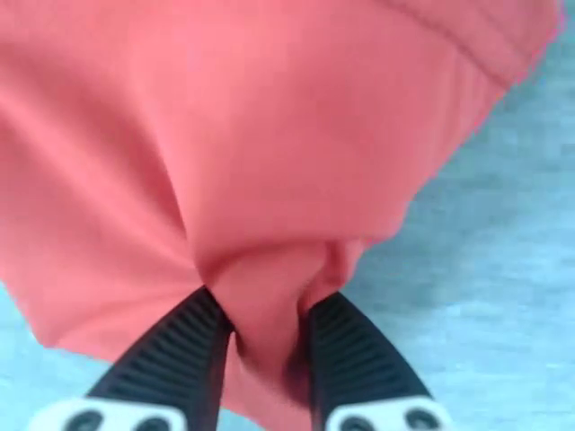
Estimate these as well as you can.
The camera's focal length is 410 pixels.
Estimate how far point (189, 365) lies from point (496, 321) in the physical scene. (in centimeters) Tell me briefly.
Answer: approx 12.4 cm
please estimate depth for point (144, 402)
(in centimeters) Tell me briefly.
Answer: It's roughly 7.8 cm from the lens.
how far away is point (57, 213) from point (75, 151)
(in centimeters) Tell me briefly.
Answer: Roughly 2.7 cm.
